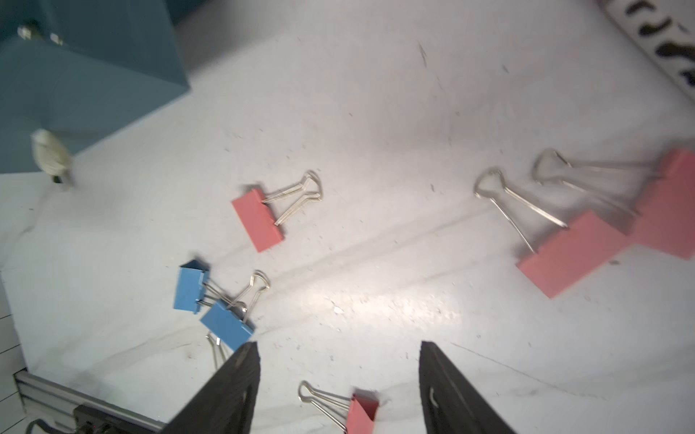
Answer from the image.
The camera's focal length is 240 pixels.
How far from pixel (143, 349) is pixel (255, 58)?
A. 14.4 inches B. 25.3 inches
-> A.
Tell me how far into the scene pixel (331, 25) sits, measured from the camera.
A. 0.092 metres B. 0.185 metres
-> B.
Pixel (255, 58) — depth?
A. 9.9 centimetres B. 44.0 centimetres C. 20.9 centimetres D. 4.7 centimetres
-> C.
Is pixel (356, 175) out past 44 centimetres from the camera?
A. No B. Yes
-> A.
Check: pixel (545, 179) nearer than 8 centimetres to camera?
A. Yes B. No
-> B.
